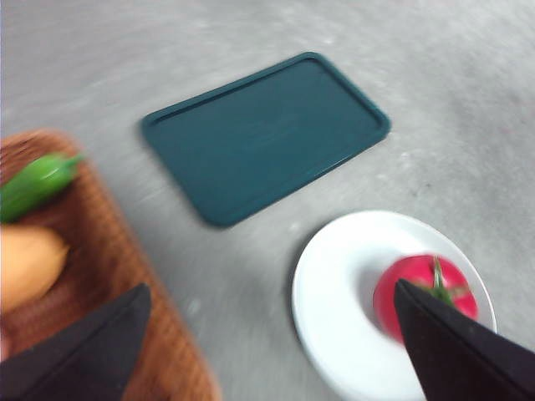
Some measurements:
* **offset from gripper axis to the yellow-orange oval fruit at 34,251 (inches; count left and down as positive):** (7.0, 2.4)
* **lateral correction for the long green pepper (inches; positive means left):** 7.5
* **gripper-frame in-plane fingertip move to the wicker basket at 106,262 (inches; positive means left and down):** (5.4, 3.4)
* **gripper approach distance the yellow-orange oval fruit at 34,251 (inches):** 5.7
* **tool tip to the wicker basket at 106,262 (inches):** 9.2
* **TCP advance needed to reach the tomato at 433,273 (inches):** 6.6
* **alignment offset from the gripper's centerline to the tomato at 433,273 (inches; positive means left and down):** (-5.1, 3.7)
